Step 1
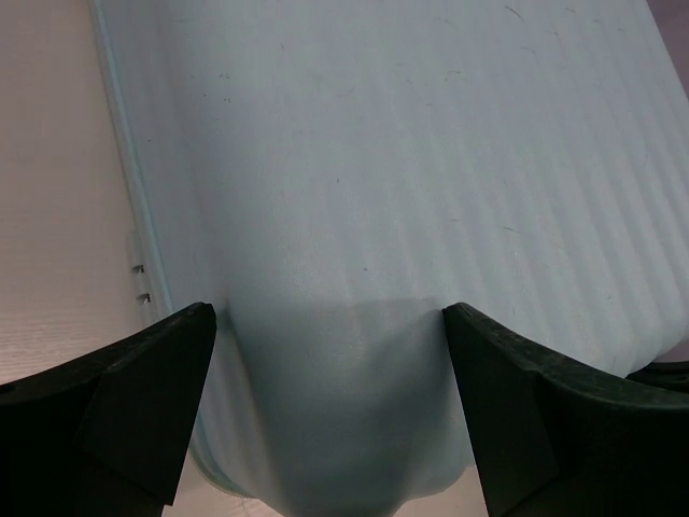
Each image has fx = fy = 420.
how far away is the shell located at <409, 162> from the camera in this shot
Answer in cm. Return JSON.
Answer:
{"answer_cm": 16.2}
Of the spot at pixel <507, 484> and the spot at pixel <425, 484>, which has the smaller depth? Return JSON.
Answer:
{"answer": "spot at pixel <507, 484>"}
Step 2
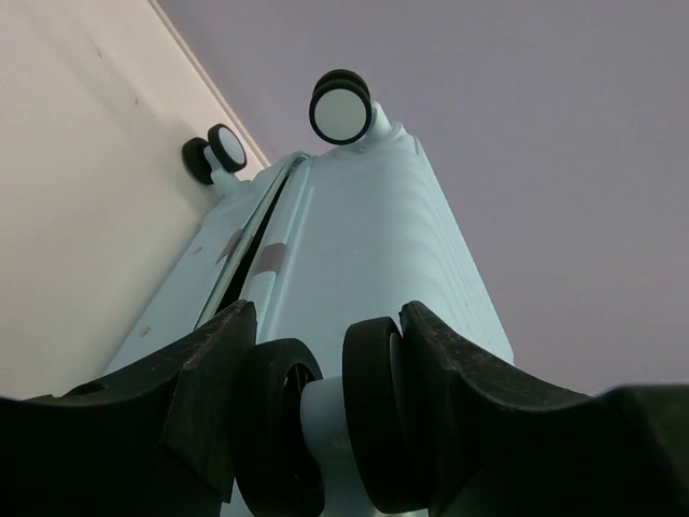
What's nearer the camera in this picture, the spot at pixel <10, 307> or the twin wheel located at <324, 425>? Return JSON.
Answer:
{"answer": "twin wheel located at <324, 425>"}
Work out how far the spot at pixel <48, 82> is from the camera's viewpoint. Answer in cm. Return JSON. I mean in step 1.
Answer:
{"answer_cm": 32.2}
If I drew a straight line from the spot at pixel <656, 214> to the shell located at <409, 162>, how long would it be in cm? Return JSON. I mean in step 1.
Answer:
{"answer_cm": 14.5}
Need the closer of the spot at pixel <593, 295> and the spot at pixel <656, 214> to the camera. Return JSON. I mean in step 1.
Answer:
{"answer": "spot at pixel <593, 295>"}
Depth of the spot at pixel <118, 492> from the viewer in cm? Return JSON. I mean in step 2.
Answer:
{"answer_cm": 6.3}
